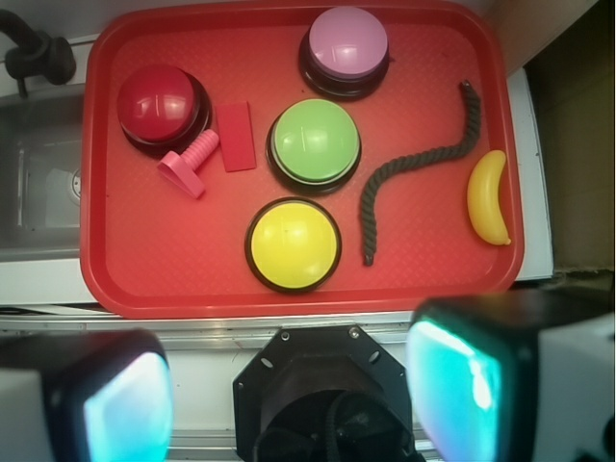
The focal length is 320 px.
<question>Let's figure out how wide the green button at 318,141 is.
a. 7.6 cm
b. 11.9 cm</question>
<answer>a. 7.6 cm</answer>
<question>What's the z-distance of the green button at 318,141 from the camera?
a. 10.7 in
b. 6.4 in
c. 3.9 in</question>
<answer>a. 10.7 in</answer>
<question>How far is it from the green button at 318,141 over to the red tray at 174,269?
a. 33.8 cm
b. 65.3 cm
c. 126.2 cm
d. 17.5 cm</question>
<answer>d. 17.5 cm</answer>
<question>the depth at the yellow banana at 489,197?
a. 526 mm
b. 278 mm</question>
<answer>b. 278 mm</answer>
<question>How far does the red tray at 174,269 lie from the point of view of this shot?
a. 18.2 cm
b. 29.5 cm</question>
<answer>b. 29.5 cm</answer>
